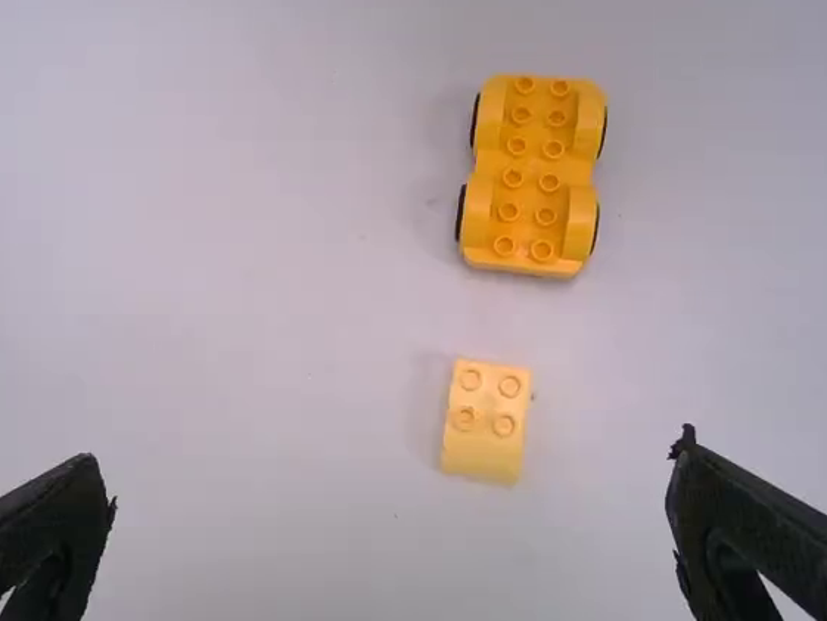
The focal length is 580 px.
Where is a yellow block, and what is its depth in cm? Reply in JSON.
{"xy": [484, 429], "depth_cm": 23.1}
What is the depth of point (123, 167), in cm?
31.0
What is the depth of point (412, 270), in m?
0.274
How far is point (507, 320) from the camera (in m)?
0.262
